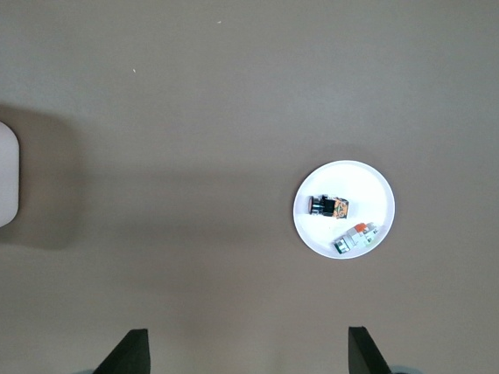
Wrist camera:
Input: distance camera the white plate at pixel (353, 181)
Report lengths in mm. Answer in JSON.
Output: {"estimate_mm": 614}
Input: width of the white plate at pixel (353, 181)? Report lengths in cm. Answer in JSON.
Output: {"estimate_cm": 18.5}
